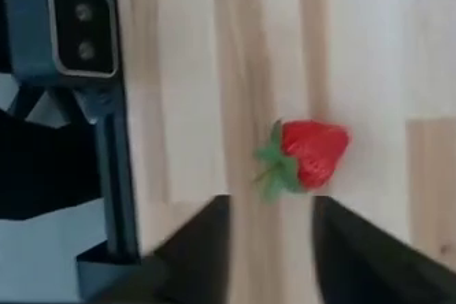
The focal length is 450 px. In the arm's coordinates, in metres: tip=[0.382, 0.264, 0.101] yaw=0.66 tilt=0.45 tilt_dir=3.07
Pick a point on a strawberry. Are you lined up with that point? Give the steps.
Strawberry: at (311, 154)
Spot straight below the gripper: (322, 170)
Error right in the picture ≈ -0.004 m
Error up in the picture ≈ 0.006 m
Picture right, in the arm's axes = (cos(yaw), sin(yaw)) = (cos(0.66), sin(0.66)) = (0.790, 0.613)
Picture up, in the arm's axes = (-sin(yaw), cos(yaw)) = (-0.613, 0.790)
Move = error right × picture right + error up × picture up = -0.004 × (0.790, 0.613) + 0.006 × (-0.613, 0.790) = (-0.007, 0.002) m
Goal = tip + move = (0.382, 0.264) + (-0.007, 0.002) = (0.375, 0.266) m
Length of the move = √((-0.007)² + 0.002²) = 0.007 m
Lined up (within 0.02 m)? 0.007 < 0.02, so yes
